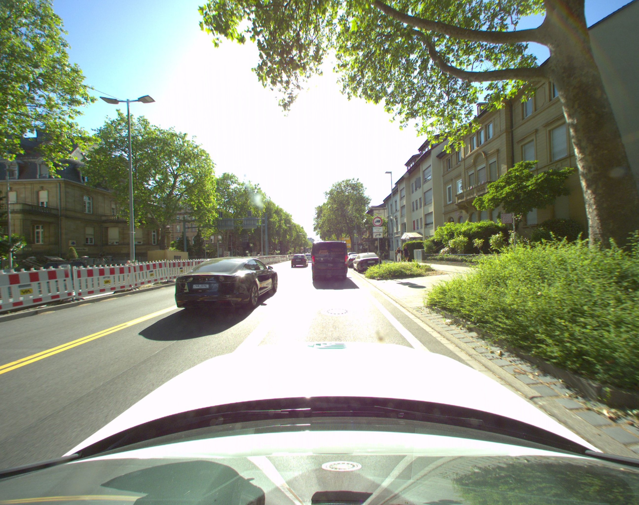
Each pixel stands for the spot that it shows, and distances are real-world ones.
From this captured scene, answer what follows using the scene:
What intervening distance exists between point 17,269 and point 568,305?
107ft

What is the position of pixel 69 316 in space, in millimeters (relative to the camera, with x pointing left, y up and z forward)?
(6528, -1656, 6132)

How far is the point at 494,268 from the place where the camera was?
488 cm

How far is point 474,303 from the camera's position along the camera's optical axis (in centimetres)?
438

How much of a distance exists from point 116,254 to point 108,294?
102 feet

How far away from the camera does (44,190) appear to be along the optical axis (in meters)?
28.4

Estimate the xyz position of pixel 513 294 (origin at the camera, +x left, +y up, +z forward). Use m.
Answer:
(-2.86, -0.64, 3.61)

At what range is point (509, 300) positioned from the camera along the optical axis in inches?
157

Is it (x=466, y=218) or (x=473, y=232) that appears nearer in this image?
(x=473, y=232)

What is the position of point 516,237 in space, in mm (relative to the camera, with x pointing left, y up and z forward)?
(-11201, 761, 13941)

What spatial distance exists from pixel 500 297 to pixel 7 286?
35.8 ft

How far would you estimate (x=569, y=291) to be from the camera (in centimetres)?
323

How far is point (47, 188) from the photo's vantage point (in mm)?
28469

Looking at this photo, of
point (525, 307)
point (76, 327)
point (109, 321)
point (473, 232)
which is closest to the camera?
point (525, 307)

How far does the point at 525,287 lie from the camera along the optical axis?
3715 millimetres

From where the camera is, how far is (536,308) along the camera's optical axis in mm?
3370

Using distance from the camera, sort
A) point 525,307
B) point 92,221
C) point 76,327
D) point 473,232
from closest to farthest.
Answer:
point 525,307
point 76,327
point 473,232
point 92,221

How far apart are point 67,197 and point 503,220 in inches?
1715

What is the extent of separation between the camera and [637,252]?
11.8ft

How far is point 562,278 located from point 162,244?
36701 millimetres

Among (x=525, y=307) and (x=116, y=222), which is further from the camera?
(x=116, y=222)

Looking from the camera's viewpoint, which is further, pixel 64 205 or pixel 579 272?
pixel 64 205

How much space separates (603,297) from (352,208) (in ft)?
177
